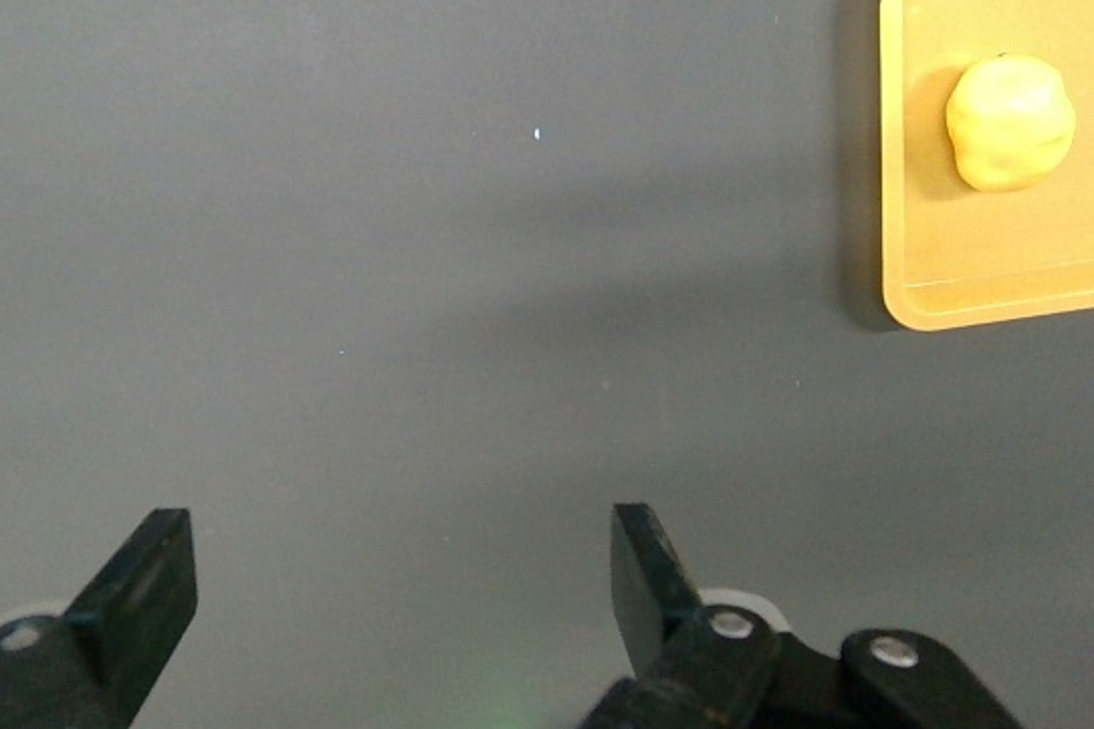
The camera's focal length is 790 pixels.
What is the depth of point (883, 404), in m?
0.599
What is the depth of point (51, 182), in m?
0.561
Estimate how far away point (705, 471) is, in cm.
61.6
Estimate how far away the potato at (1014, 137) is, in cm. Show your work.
Physical size ~ 8.5 cm
Opposite edges: (995, 59), (1027, 186)
Size in pixels = sqrt((1027 - 995)**2 + (186 - 59)**2) = 131 px
Distance from the camera = focal length * physical size / size in pixels = 790 * 8.5 / 131 = 51.3 cm
